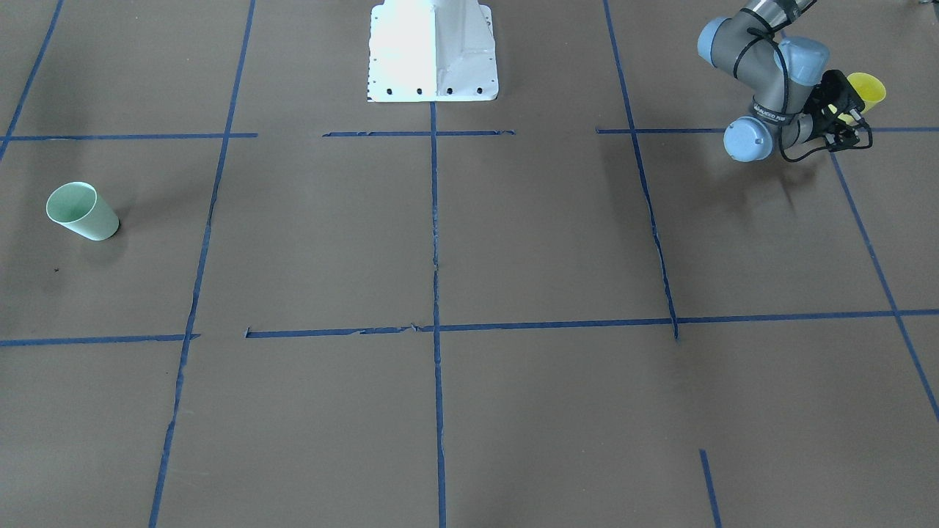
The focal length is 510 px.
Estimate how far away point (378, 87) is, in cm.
102.0
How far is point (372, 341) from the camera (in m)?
0.82
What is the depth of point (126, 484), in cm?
72.2
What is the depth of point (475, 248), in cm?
89.5
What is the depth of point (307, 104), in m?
1.01
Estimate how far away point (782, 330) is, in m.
0.86
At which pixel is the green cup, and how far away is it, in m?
(78, 206), 0.853 m
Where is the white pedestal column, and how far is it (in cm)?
(422, 51), 99.5 cm
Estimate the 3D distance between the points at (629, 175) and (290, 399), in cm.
72.2
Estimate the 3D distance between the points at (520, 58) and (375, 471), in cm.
86.1
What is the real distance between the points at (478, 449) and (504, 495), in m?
0.07
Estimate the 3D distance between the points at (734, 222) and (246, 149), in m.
0.93
